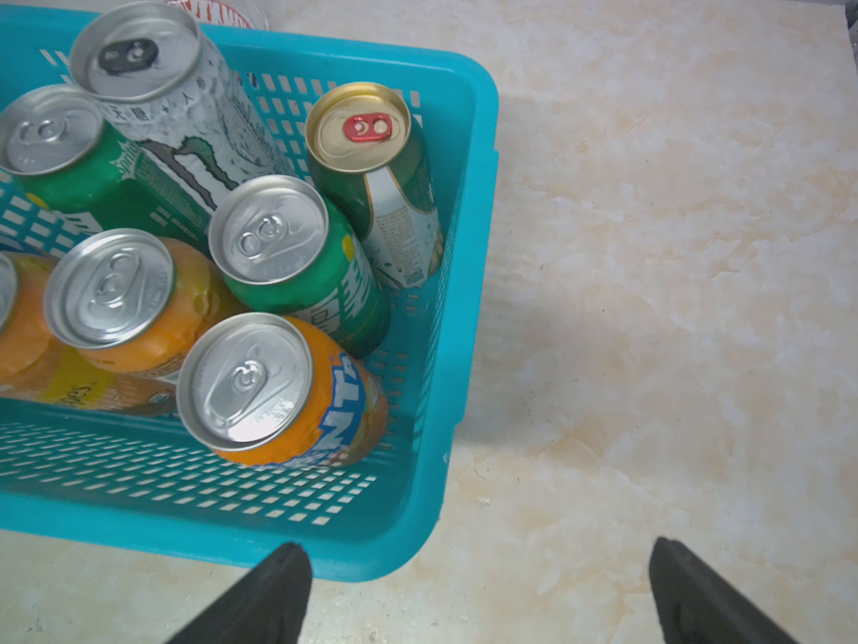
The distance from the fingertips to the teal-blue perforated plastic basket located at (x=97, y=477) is two hundred three millimetres.
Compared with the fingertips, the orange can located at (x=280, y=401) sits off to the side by eighty-two millimetres left.
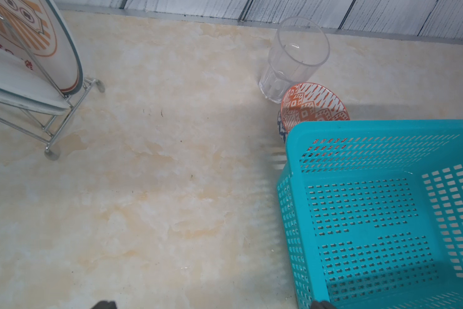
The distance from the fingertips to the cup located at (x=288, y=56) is three hundred thirteen millimetres.
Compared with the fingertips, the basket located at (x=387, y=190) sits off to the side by three hundred eighteen millimetres right.
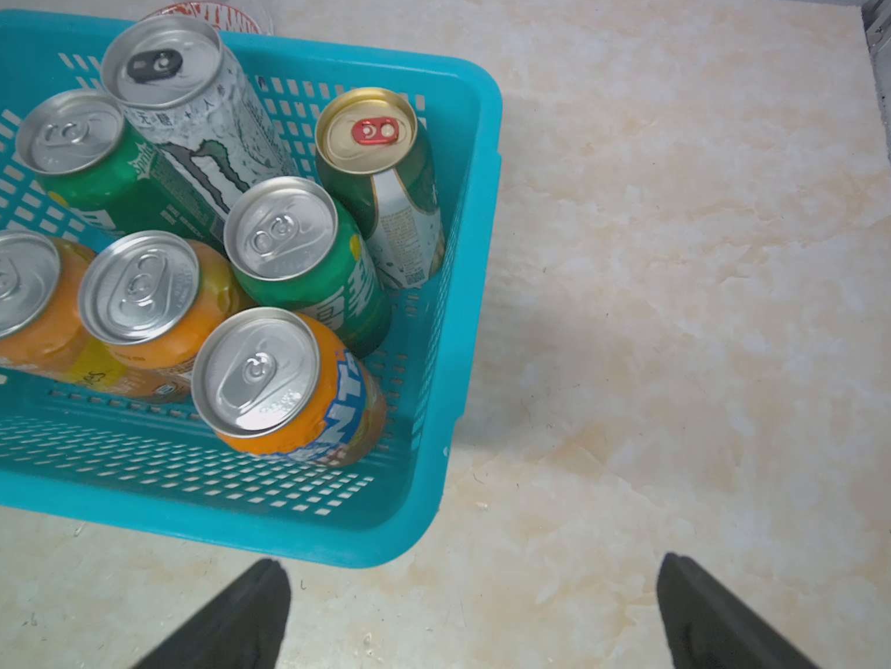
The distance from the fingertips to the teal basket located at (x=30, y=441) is two hundred seventy millimetres.
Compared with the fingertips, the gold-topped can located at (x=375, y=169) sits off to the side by fifty-two millimetres left.
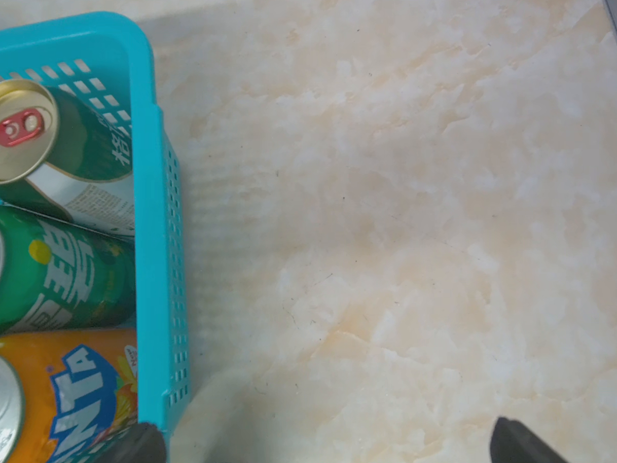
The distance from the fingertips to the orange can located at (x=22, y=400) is one hundred forty-six millimetres.
